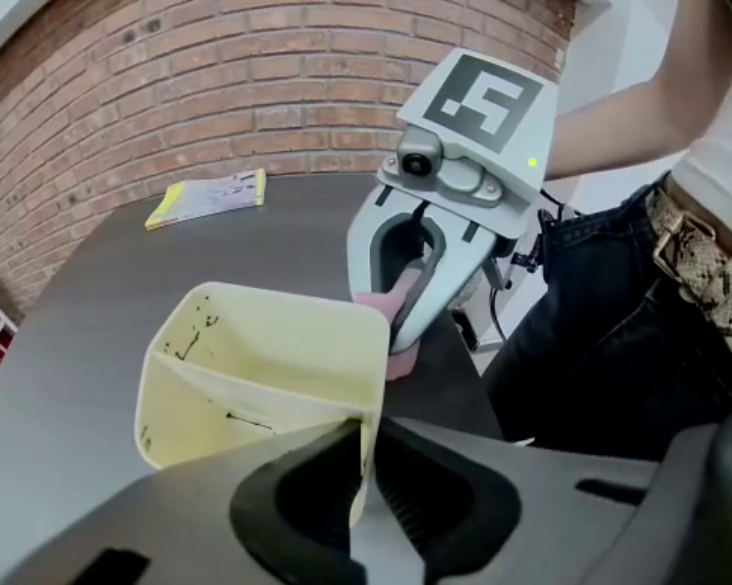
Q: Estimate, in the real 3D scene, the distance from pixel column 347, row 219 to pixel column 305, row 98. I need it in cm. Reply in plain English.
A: It's about 35.3 centimeters.
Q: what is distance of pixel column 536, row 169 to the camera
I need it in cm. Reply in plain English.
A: 9.5 centimeters.
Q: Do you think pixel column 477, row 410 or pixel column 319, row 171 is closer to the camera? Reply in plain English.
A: pixel column 477, row 410
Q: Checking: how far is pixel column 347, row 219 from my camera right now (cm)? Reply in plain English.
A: 40.0 centimeters from the camera.
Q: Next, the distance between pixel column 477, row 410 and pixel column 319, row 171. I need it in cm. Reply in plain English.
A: Approximately 63.6 centimeters.
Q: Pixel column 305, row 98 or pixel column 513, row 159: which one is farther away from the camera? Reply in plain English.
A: Pixel column 305, row 98 is further.
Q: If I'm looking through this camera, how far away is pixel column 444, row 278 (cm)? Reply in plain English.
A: It's about 13.6 centimeters away.
